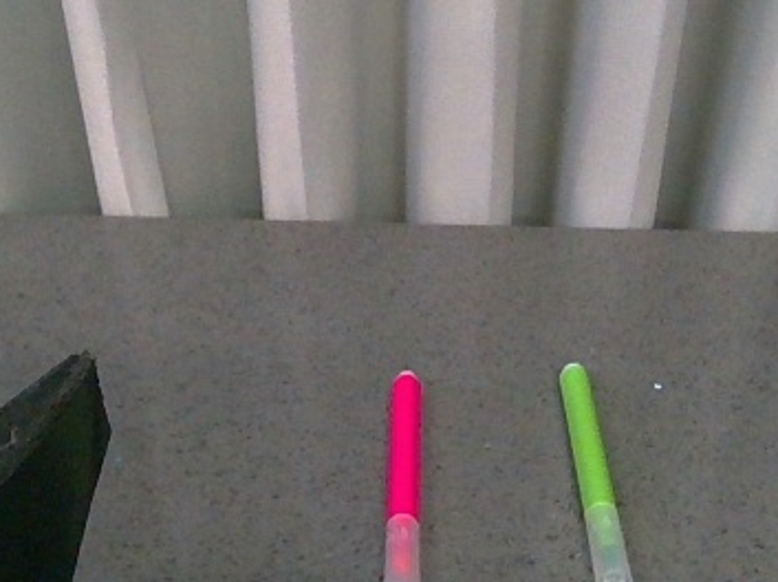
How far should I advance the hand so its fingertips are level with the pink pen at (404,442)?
24 centimeters

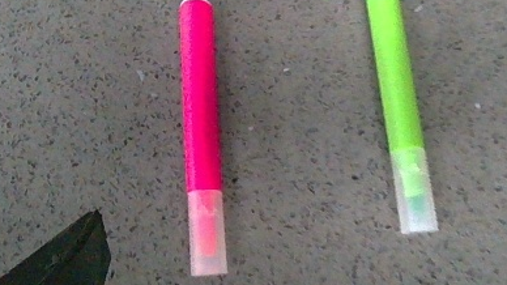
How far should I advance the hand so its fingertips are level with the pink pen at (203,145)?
11 centimeters

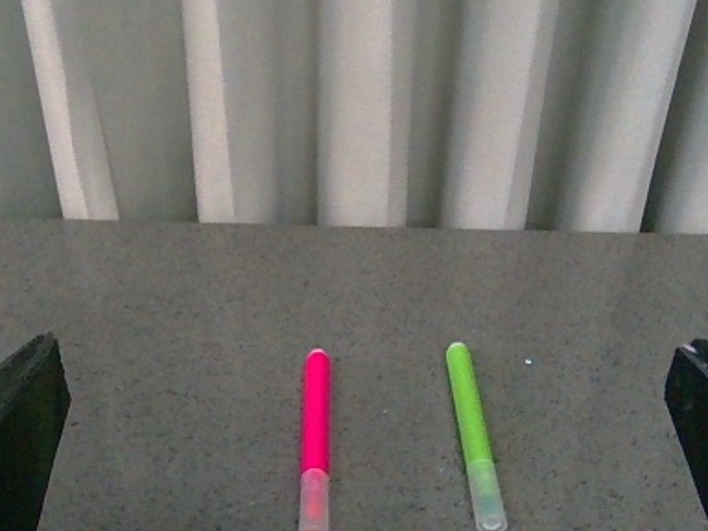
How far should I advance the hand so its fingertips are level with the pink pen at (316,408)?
24 centimeters

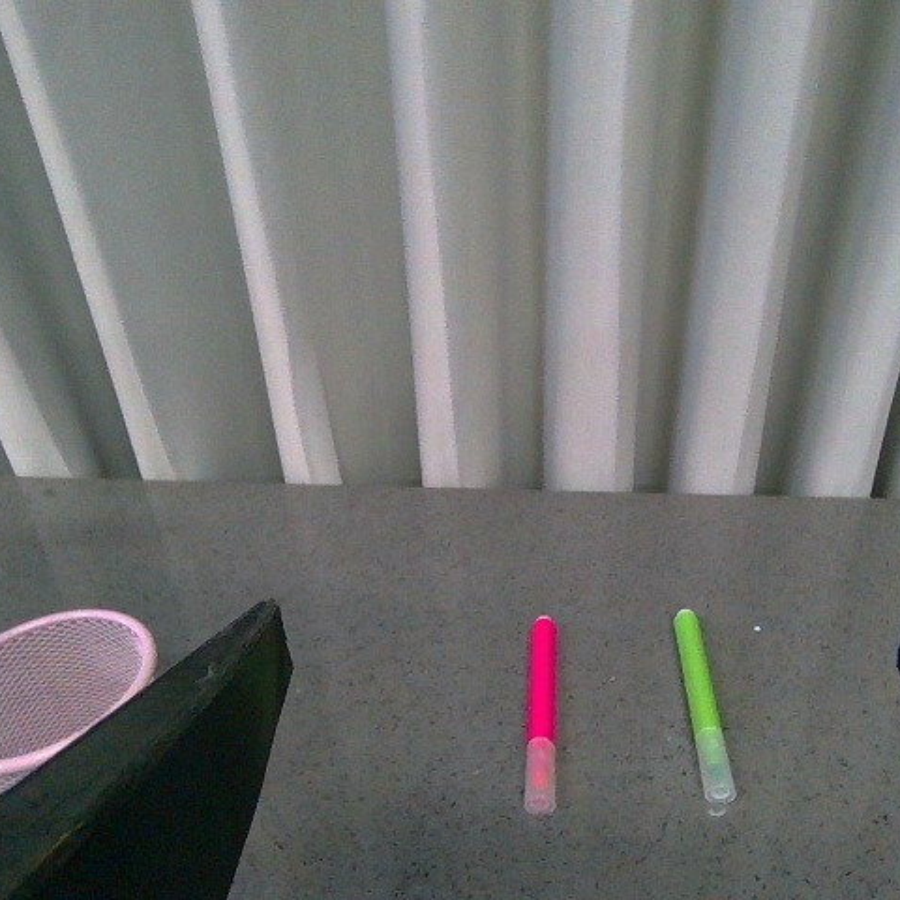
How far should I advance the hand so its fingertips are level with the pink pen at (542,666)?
25 centimeters

